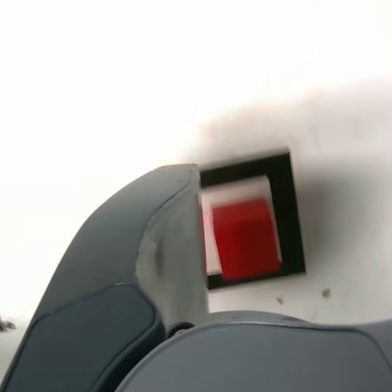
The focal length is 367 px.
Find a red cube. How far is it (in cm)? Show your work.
Position in the image: (244, 238)
Edge pixels: (238, 201), (253, 276)
Apparent span = √((253 - 238)² + (276 - 201)²) = 76 px
True span ≈ 5.4 cm
Distance from the camera = focal length × true span / apparent span = 367 × 5.4 / 76 = 26.1 cm
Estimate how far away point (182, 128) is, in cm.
25.4
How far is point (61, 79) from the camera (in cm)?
24.3
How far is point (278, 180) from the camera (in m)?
0.266
